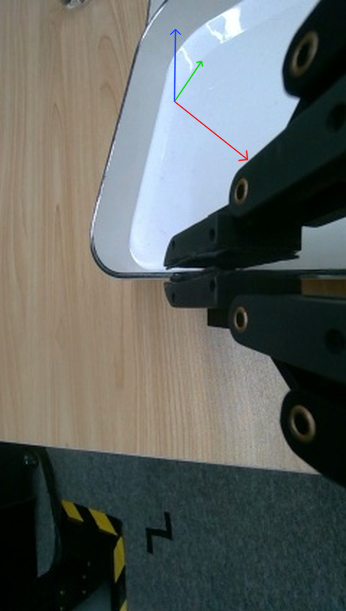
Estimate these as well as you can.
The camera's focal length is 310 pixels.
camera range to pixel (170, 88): 188 mm.
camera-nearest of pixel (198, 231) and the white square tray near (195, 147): Pixel (198, 231).
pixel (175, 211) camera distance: 173 mm.
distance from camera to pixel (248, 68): 161 mm.
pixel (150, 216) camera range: 182 mm.
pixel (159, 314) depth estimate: 173 mm.
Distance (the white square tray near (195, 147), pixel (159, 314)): 95 mm.
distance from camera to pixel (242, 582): 743 mm.
